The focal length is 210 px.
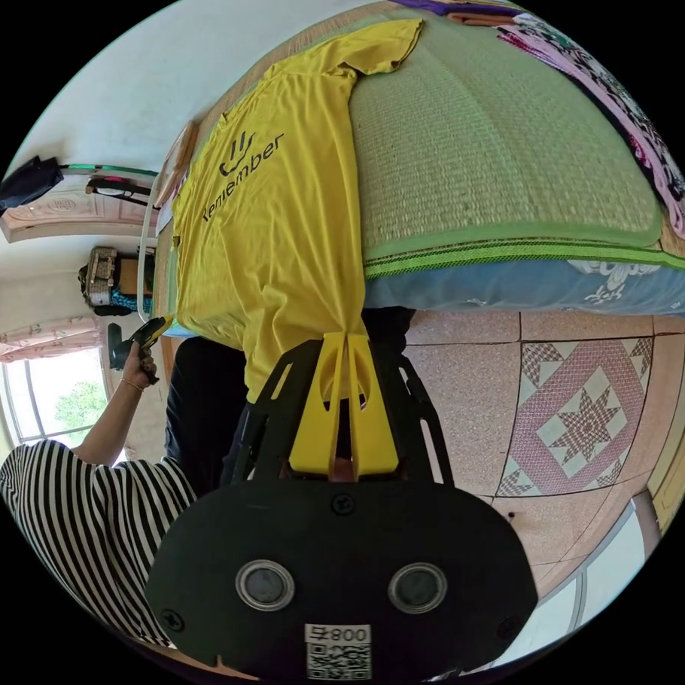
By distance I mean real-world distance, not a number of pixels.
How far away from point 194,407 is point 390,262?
56.9 centimetres

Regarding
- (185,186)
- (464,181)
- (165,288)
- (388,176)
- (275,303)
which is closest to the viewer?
(464,181)

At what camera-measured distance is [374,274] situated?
203 millimetres

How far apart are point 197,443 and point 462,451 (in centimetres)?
91.5

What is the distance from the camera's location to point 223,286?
1.203 feet

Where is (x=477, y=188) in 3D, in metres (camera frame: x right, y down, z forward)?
(0.122, -0.139, 0.136)

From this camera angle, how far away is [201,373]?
50.0 centimetres

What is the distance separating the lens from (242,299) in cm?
30.3

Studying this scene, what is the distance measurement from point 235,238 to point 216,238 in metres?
0.11

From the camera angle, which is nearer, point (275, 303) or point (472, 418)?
point (275, 303)

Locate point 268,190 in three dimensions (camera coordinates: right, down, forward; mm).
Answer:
(-125, -252, 285)

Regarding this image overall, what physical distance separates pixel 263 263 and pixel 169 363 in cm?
354.9

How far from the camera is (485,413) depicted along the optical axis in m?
0.65

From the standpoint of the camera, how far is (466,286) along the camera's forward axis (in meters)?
0.18

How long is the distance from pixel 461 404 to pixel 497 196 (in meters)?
0.74

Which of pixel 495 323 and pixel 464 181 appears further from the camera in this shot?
pixel 495 323

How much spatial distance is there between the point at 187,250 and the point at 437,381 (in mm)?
954

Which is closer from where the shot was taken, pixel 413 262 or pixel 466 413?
pixel 413 262

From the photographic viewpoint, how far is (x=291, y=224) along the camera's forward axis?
245mm

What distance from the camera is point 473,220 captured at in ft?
0.47

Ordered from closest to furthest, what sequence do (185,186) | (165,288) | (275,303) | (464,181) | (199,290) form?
(464,181) → (275,303) → (199,290) → (185,186) → (165,288)

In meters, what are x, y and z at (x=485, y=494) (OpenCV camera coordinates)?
(0.620, 0.664, 0.647)

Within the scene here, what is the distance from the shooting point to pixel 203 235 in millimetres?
439
